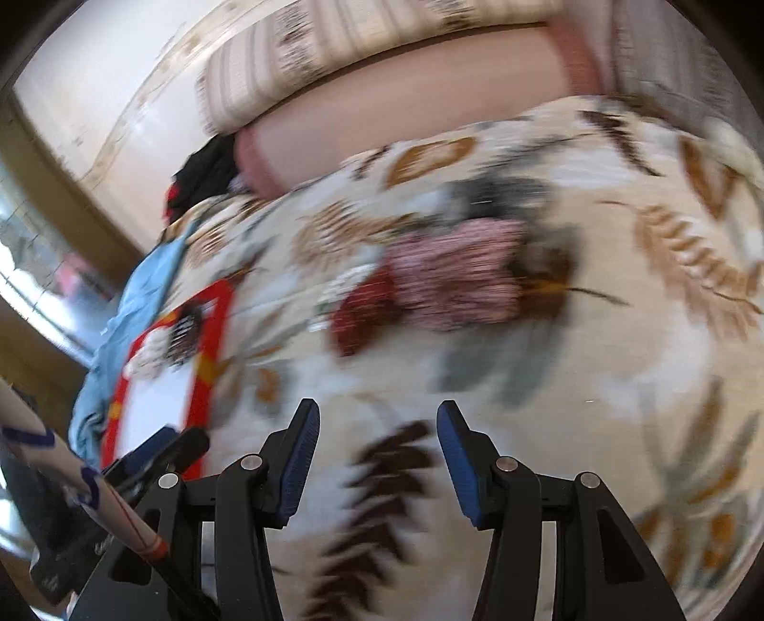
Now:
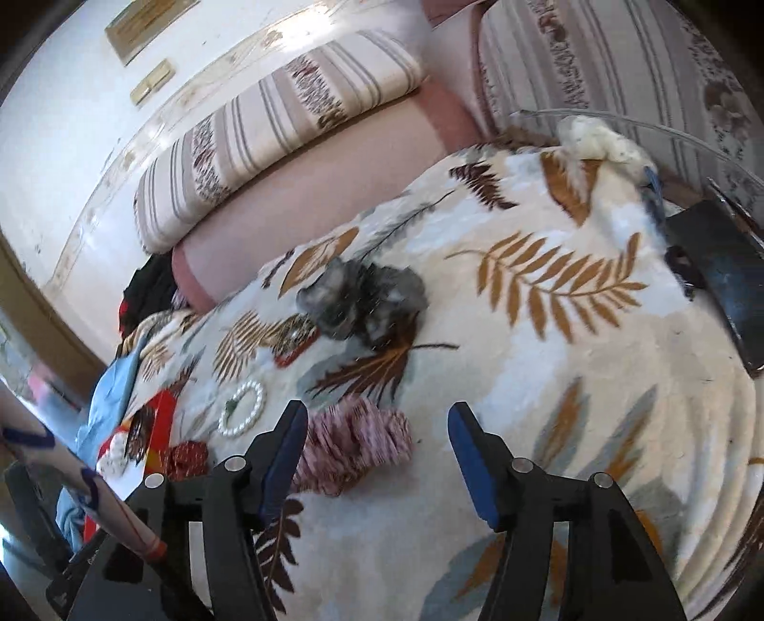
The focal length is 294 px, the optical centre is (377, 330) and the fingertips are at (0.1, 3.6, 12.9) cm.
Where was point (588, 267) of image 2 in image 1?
[724, 271]
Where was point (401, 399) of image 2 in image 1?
[559, 343]
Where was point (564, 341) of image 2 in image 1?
[711, 337]
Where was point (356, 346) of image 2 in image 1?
[499, 267]
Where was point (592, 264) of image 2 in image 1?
[728, 270]
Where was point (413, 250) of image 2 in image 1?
[557, 181]
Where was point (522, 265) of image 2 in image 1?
[672, 241]
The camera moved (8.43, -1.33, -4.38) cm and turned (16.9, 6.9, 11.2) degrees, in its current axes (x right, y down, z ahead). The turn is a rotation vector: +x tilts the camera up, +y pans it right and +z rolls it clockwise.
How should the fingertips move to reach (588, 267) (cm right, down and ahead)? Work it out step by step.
Same point in image 1: (724, 271)
Lens distortion: too large to triangulate
Estimated depth ~ 19.3 cm
Right of the camera ~ 17.4 cm
Down from the camera ~ -5.2 cm
Offset = (right, down, depth) - fingertips = (17.4, -5.2, 19.3) - (0.1, 3.6, 12.9) = (17.3, -8.8, 6.4) cm
Would the fingertips close on that exact spot? no
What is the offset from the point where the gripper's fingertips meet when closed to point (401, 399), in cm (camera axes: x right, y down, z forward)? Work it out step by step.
Same point in image 1: (559, 343)
Lens distortion: too large to triangulate
Estimated depth ~ 20.5 cm
Right of the camera ~ 1.8 cm
Down from the camera ~ 4.9 cm
Offset = (right, down, depth) - fingertips = (1.8, 4.9, 20.5) - (0.1, 3.6, 12.9) = (1.7, 1.3, 7.6) cm
Would the fingertips close on that exact spot? no
